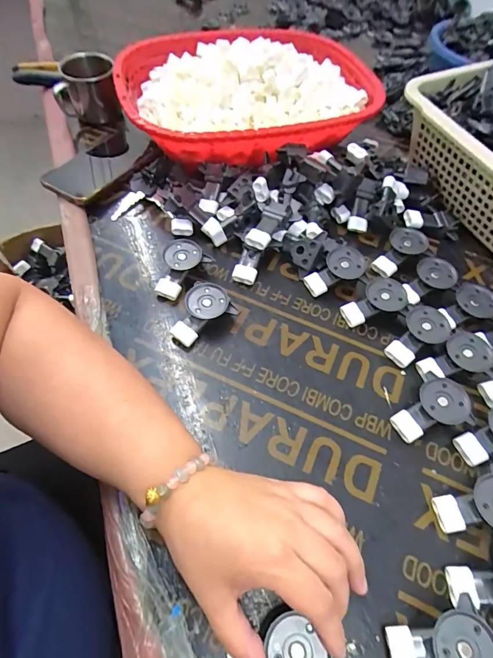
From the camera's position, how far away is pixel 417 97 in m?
0.46

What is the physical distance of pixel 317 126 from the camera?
45.7 cm

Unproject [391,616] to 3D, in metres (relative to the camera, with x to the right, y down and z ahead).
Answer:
(0.107, 0.211, 0.274)

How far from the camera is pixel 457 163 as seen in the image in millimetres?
454

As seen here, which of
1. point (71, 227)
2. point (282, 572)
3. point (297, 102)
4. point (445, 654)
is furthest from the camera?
point (297, 102)

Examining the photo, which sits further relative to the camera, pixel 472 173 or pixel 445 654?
pixel 472 173

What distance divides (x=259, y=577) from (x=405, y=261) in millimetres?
364

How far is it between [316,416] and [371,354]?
9.3 cm

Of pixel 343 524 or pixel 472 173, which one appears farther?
pixel 472 173

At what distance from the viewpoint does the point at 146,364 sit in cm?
37.0

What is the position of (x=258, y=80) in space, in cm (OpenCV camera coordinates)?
(1.8, -35.8, 53.7)

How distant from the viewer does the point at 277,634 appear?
0.804 ft

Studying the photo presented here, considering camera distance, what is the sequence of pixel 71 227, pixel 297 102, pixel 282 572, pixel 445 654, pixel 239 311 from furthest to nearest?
pixel 297 102 > pixel 71 227 > pixel 239 311 > pixel 445 654 > pixel 282 572

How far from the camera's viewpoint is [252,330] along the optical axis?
15.72 inches

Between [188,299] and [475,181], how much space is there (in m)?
0.36

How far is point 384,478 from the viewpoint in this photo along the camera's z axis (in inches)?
12.82

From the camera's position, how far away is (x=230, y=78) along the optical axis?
0.53m

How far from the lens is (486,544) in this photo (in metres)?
0.30

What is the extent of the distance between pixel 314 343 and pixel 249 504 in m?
0.19

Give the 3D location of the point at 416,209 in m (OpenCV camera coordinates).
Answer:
(0.223, -0.156, 0.490)

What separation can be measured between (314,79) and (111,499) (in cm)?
58.1

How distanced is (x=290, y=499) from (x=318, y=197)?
0.36 metres
